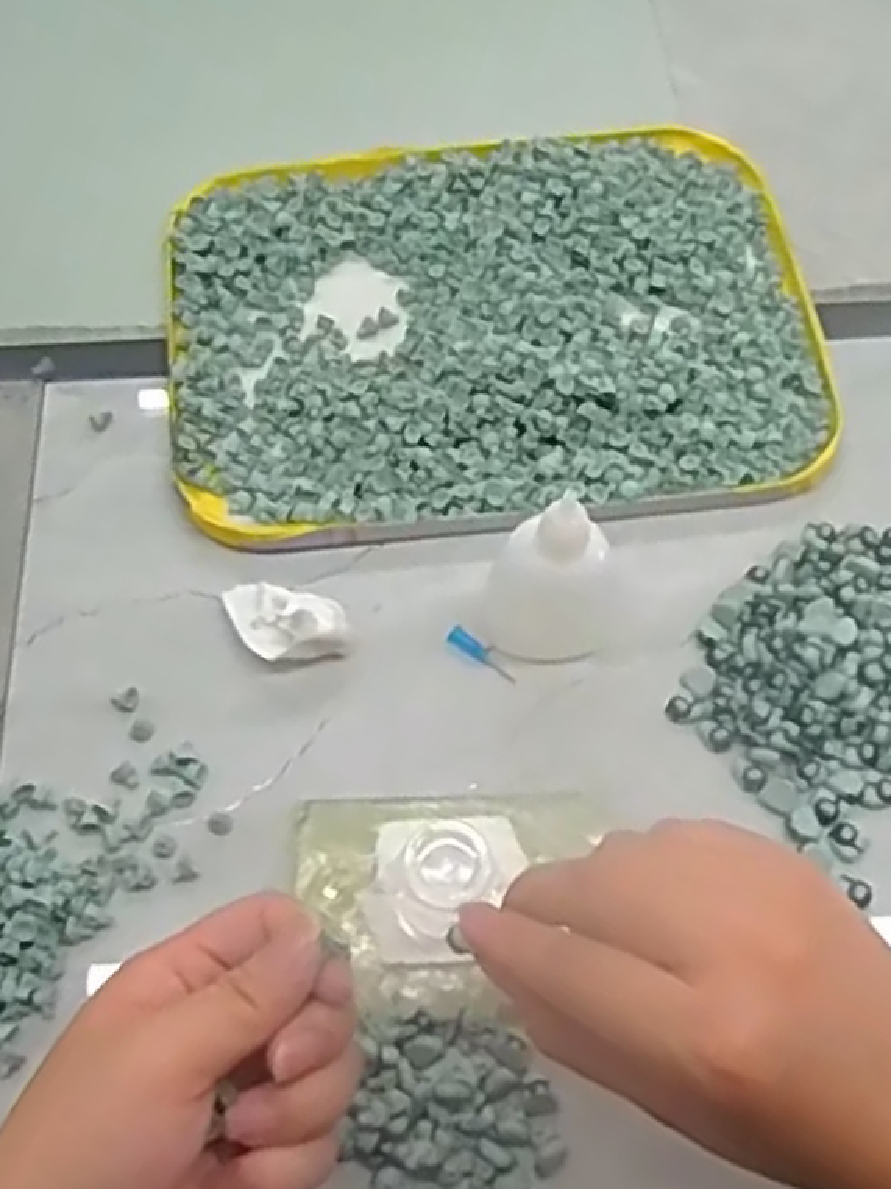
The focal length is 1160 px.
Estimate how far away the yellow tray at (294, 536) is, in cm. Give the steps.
Endpoints: (167, 374), (817, 303)
True size ~ 28.3 cm
Size in pixels = sqrt((817 - 167)**2 + (374 - 303)**2) = 654 px
Depth = focal length * true size / size in pixels = 1160 * 28.3 / 654 = 50.2 cm
